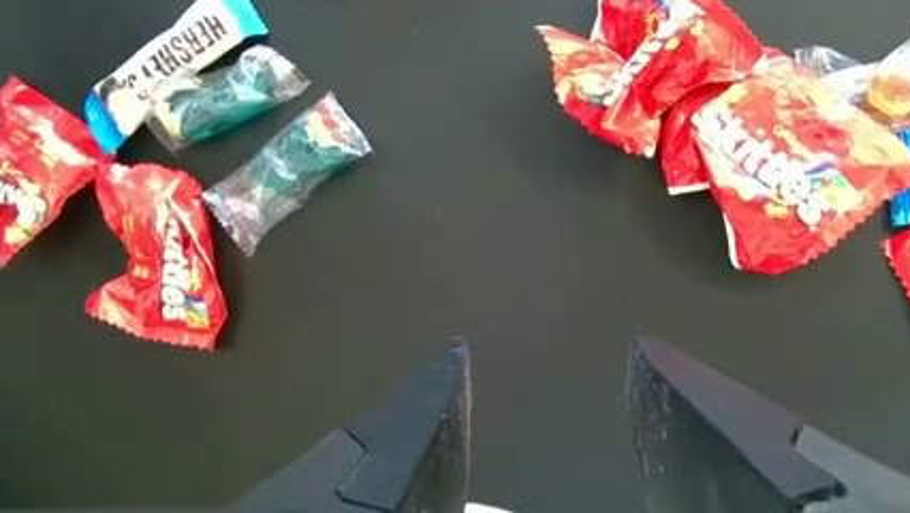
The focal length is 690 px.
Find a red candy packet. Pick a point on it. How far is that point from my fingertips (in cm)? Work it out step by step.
Where the fingertips would meet: at (558, 365), depth ≈ 10.9 cm
Red candy packet: at (163, 302), depth ≈ 29.5 cm
Ahead = object depth − fingertip depth = 29.5 − 10.9 = 18.6 cm
Right of the fingertips ≈ -15.2 cm
Down from the fingertips ≈ 0.5 cm
Total distance = √(ahead² + right² + down²) = √(18.6² + (-15.2)² + 0.5²) = 24.0 cm
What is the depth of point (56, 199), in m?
0.309
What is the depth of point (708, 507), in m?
0.075
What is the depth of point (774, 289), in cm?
25.5
